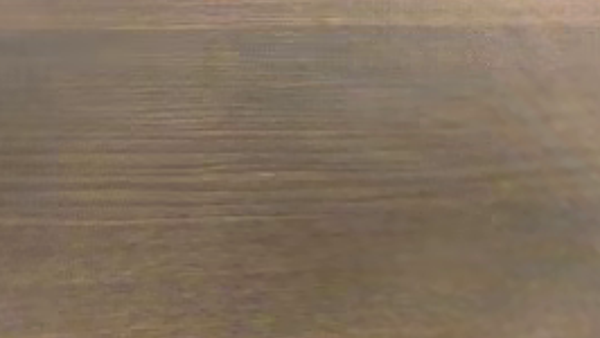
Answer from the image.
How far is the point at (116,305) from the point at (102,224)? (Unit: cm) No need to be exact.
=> about 4 centimeters
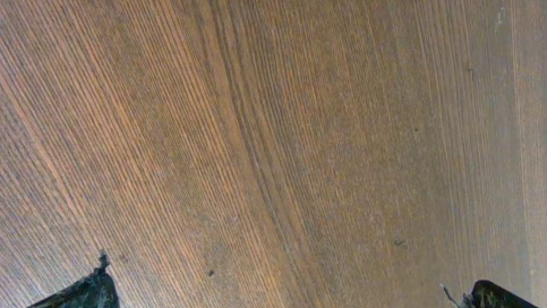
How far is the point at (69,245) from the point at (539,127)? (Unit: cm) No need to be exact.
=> about 43 centimeters
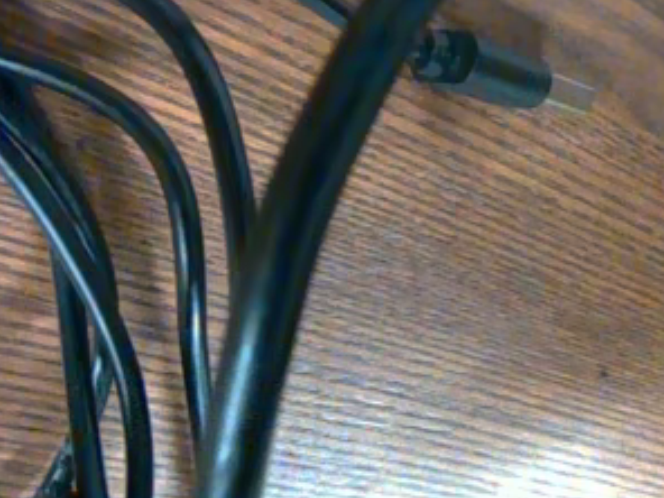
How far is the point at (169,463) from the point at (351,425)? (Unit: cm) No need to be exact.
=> about 3 centimeters
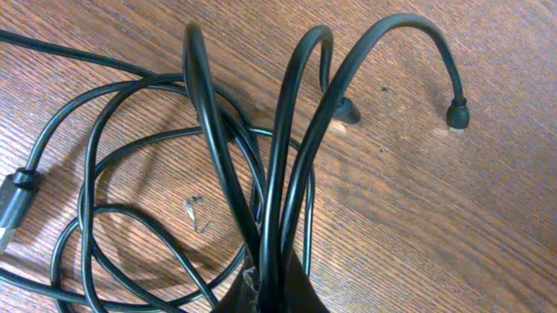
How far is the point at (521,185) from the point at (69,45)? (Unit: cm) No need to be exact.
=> about 25 centimeters
